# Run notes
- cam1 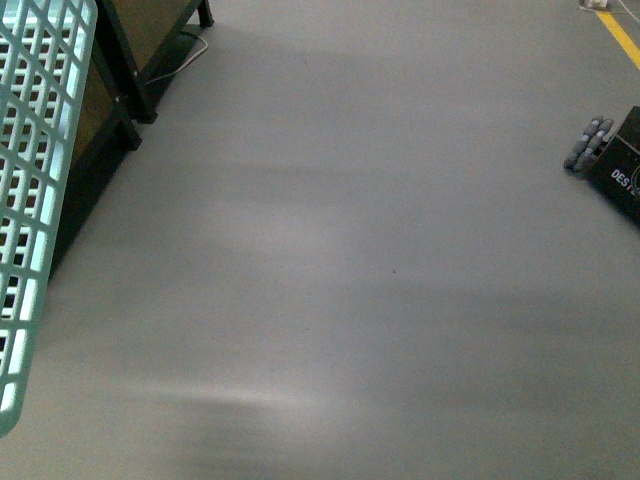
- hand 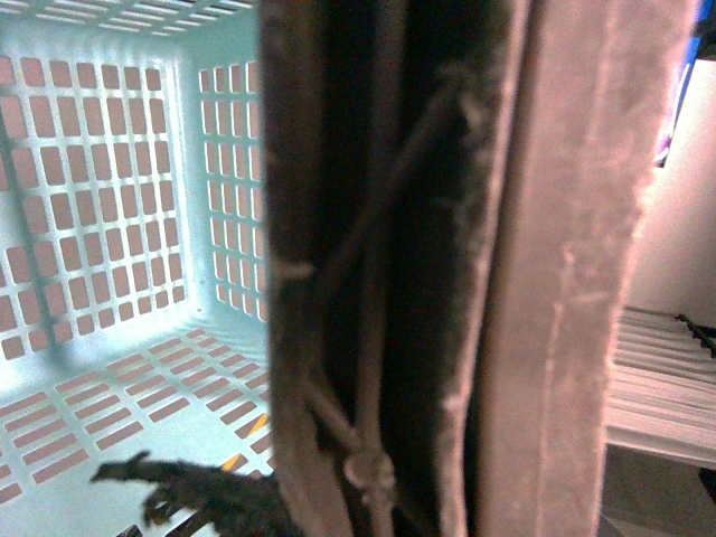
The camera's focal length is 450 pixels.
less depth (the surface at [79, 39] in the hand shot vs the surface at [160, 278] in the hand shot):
The surface at [79, 39] in the hand shot.
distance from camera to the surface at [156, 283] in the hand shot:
33.0 centimetres.
